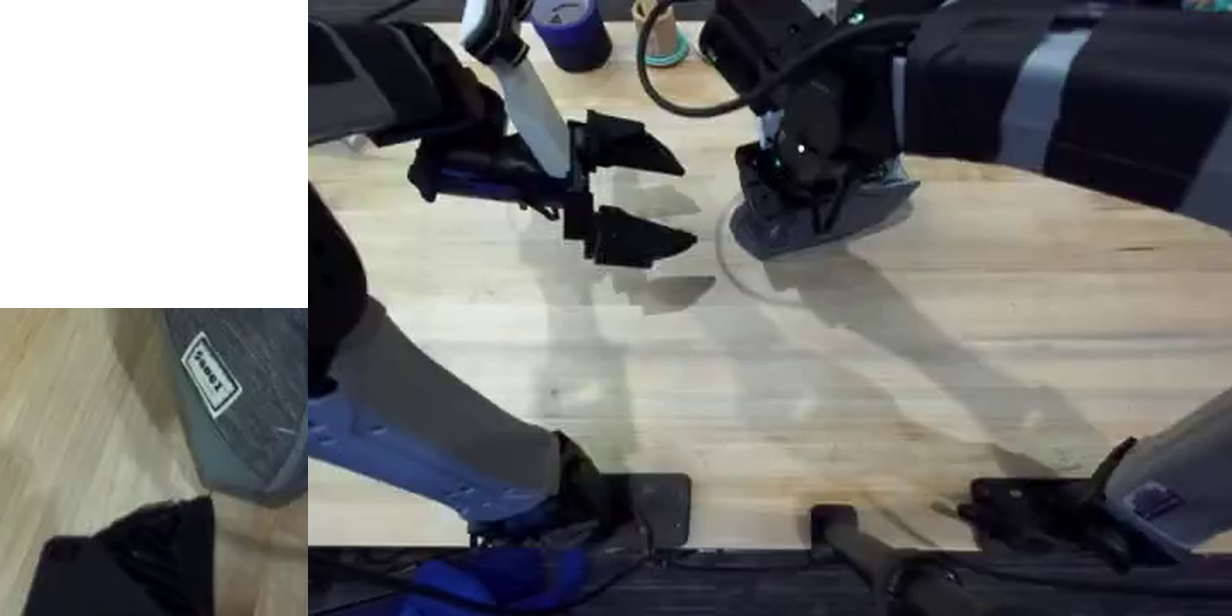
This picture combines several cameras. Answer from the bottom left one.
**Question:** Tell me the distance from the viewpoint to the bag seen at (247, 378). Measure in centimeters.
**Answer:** 27.1 centimeters

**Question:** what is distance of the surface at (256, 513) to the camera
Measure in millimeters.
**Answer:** 302 millimeters

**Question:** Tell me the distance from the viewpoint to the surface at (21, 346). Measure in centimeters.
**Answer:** 33.6 centimeters

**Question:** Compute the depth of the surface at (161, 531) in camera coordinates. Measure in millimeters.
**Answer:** 150 millimeters

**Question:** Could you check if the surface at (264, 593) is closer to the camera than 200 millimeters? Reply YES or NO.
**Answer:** NO

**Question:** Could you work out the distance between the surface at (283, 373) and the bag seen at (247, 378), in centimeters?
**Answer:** 2.0 centimeters

